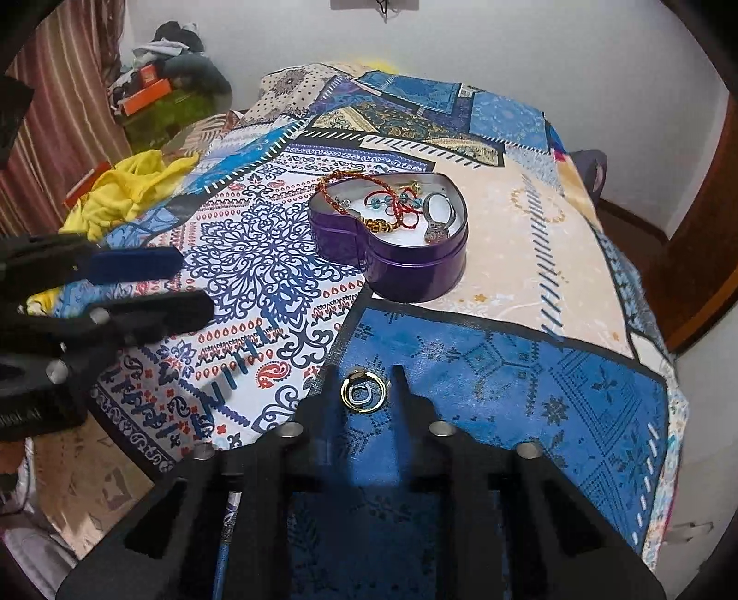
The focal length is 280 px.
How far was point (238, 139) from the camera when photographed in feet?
1.659

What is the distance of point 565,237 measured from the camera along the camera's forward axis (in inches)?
7.00

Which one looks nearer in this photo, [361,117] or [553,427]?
[553,427]

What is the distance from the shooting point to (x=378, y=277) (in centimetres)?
14.9

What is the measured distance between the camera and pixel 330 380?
10.9 centimetres

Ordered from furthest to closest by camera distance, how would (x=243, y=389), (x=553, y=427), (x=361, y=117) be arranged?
(x=361, y=117) → (x=243, y=389) → (x=553, y=427)

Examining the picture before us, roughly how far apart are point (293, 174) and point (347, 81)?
0.439 metres

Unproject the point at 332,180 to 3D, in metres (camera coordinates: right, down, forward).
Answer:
(-0.019, -0.087, 0.185)

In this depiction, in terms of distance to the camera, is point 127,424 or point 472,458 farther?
point 127,424

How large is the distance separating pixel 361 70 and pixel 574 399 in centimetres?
86.4

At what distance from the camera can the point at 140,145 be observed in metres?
1.145

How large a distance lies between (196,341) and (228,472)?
0.101 m

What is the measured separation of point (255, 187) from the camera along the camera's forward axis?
245 millimetres

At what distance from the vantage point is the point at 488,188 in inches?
8.94

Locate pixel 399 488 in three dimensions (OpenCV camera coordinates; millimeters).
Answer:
(15, 69, 91)

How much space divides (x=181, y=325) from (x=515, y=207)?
245mm

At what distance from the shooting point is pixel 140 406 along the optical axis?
11.0 cm
